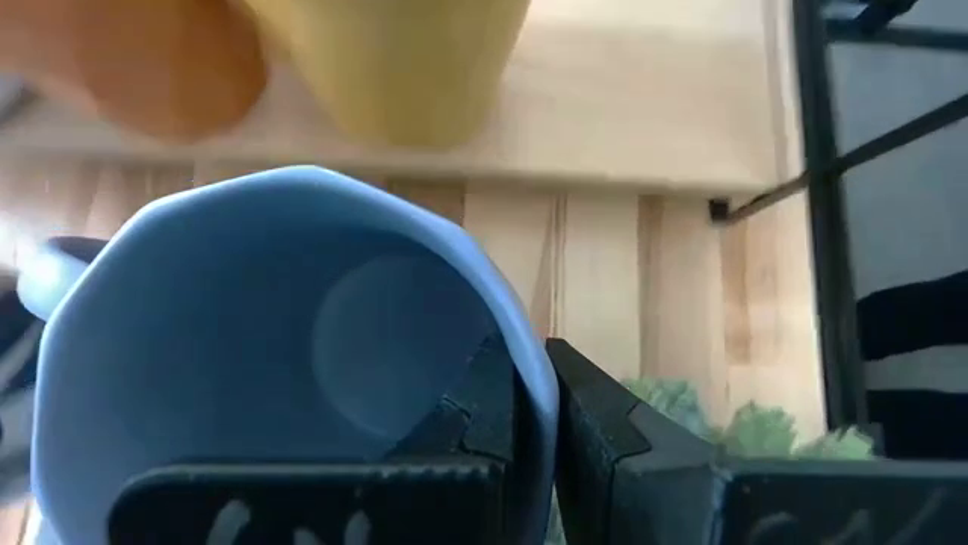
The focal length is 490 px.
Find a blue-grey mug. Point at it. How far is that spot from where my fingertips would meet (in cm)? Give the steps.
Where the fingertips would meet: at (532, 362), depth ≈ 11.0 cm
Blue-grey mug: at (274, 333), depth ≈ 12.4 cm
Ahead = object depth − fingertip depth = 12.4 − 11.0 = 1.4 cm
Right of the fingertips ≈ -6.4 cm
Down from the fingertips ≈ -0.5 cm
Total distance = √(ahead² + right² + down²) = √(1.4² + (-6.4)² + (-0.5)²) = 6.6 cm
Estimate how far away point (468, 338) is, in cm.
13.2
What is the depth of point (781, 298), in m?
0.248
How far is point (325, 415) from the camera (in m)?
0.138
